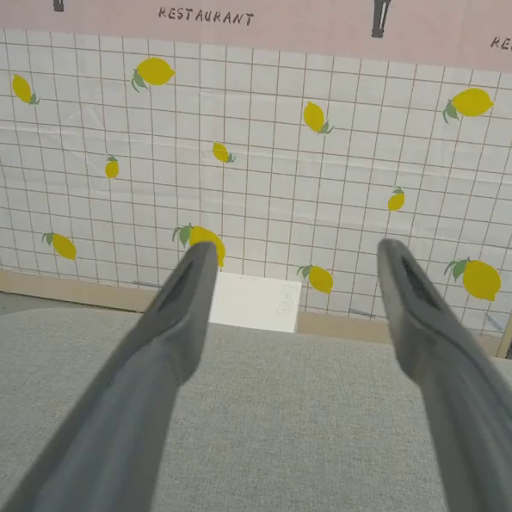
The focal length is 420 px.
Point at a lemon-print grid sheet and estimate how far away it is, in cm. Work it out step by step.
Pixel: (286, 190)
Endpoints: (234, 272), (258, 49)
Apparent size = √((258 − 234)² + (272 − 49)²) = 224 px
Physical size ≈ 46.2 cm
Depth = focal length × physical size / apparent size = 420 × 46.2 / 224 = 86.6 cm
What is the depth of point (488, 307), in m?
0.894
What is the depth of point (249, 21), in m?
0.752
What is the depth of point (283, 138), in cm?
82.3
